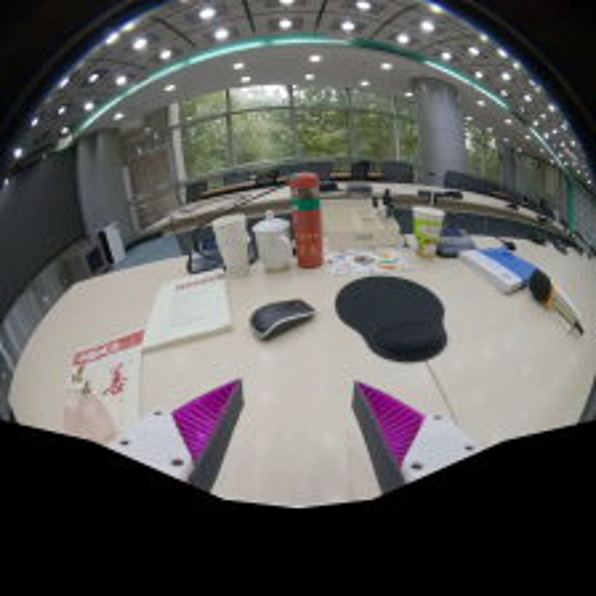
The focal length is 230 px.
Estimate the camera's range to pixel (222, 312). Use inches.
~16.4 inches
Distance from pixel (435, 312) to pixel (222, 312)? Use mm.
~391 millimetres
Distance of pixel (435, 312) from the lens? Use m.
~0.369 metres
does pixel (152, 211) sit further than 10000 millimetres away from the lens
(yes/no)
no
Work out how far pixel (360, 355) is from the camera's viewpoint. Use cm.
~31.7 centimetres
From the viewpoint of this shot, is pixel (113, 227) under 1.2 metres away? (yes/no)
no
